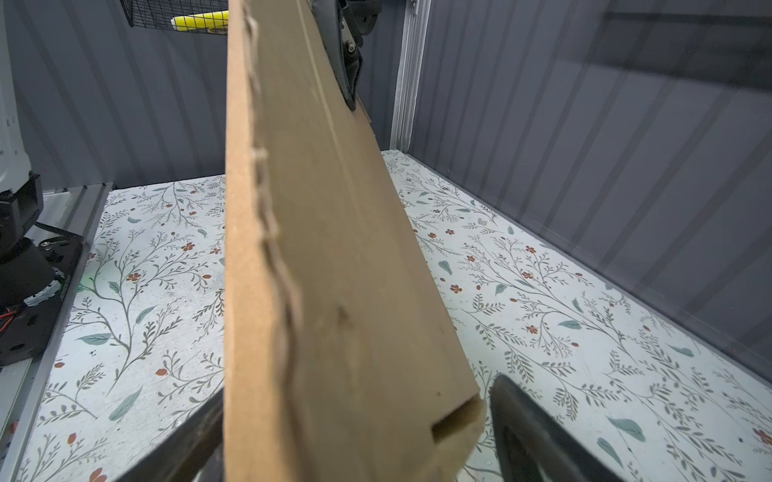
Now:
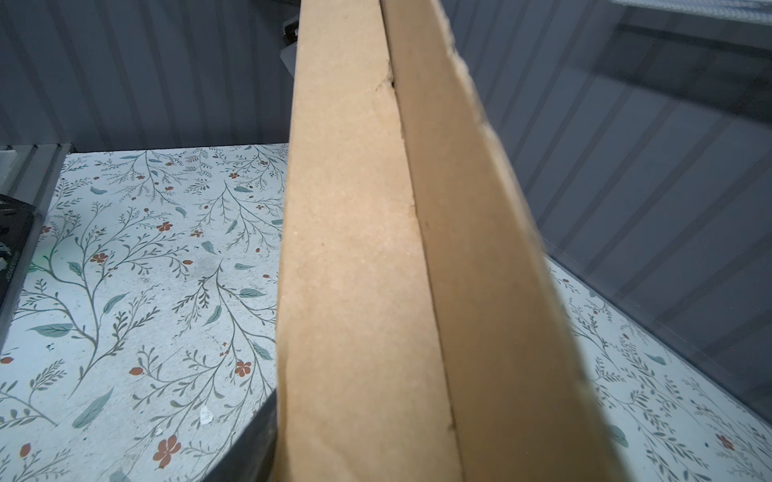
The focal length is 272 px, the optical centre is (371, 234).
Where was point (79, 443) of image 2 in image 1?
[114, 433]
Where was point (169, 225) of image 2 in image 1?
[192, 245]
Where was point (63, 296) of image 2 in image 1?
[104, 310]
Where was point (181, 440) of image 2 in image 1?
hidden
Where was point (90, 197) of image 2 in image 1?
[127, 226]
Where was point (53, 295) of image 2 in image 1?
[96, 310]
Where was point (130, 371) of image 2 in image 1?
[156, 372]
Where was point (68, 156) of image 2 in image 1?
[110, 192]
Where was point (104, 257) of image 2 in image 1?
[137, 276]
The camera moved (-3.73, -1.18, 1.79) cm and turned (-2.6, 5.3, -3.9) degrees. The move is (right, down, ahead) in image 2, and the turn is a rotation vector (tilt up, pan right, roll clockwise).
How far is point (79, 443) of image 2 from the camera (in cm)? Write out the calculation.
In image 1: (114, 433)
Lens distortion: small, but non-square pixels can throw off triangulation
Depth ≈ 20.8 cm
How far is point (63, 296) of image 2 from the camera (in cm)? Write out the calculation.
In image 1: (104, 310)
Lens distortion: small
Corrected for the turn = (104, 310) rotated by (2.6, -5.3, 3.9) degrees = (48, 283)
Parallax in x = 48 − 63 = -15 px
Pixels from centre = 48 − 371 = -323 px
Depth = (focal length × move right − pixels from centre × move ahead) / parallax = (272 × (-3.73) − (-323) × 1.79) / (-15) = (-1014.56 − (-578.17)) / (-15) = -436.39 / (-15) = 29.1 cm
